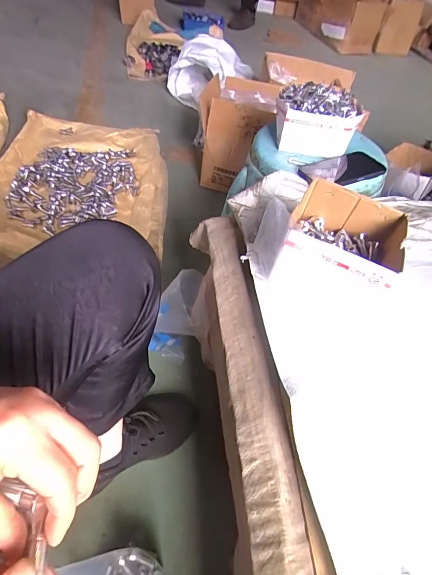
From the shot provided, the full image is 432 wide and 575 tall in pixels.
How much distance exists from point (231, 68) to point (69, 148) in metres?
0.73

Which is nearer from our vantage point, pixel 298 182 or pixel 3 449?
pixel 3 449

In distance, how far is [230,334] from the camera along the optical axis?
451mm

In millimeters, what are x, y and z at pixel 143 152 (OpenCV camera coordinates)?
(-259, -484, 1283)

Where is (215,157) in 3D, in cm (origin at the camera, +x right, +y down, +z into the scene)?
(-0.2, -39.8, 110.2)

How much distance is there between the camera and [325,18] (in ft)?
6.71

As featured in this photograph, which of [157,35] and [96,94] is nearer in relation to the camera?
[96,94]

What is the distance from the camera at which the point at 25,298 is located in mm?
341

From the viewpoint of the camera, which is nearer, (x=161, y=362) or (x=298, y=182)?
(x=298, y=182)

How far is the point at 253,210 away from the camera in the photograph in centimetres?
58.5

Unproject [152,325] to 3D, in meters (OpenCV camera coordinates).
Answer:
(-0.073, 0.044, 0.413)

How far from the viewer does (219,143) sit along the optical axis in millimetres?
1073

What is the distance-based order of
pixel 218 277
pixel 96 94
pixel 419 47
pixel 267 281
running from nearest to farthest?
pixel 267 281
pixel 218 277
pixel 96 94
pixel 419 47

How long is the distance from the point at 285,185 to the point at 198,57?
117.4 cm

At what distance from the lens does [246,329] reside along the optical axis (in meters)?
0.45

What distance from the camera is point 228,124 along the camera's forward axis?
102.8 centimetres

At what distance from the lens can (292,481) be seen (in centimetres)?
34.0

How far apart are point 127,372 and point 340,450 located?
9.61 inches

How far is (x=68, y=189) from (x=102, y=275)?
34.15 inches

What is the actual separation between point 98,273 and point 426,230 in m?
0.51

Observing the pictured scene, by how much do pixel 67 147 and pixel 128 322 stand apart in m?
1.09

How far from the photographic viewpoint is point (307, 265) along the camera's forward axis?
411mm

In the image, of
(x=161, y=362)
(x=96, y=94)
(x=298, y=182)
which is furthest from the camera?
(x=96, y=94)
